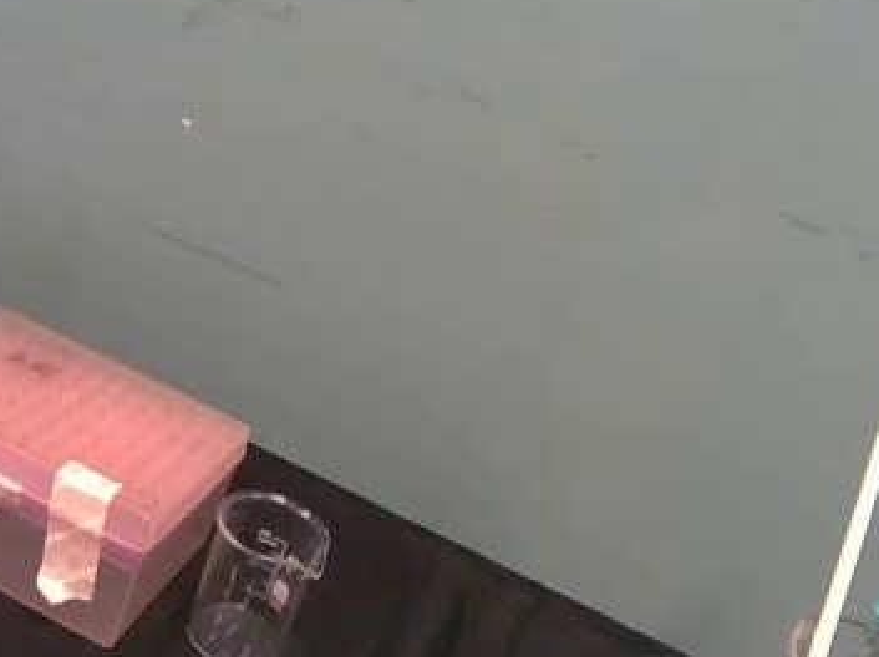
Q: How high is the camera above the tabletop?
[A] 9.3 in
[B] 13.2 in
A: A
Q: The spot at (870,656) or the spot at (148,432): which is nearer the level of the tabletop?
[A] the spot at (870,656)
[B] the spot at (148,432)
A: B
